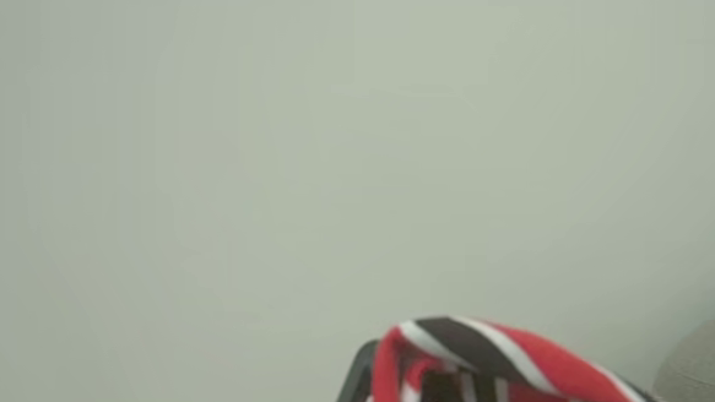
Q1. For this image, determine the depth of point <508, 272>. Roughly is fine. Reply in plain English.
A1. It's about 823 mm away.

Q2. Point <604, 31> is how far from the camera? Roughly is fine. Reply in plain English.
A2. Somewhere near 875 mm.

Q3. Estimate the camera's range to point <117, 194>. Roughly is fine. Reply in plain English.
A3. 697 mm.

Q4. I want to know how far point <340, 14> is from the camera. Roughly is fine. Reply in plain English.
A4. That's 773 mm.

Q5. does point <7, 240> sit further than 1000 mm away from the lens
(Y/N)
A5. N

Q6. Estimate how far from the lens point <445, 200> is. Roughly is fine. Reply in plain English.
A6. The depth is 801 mm.

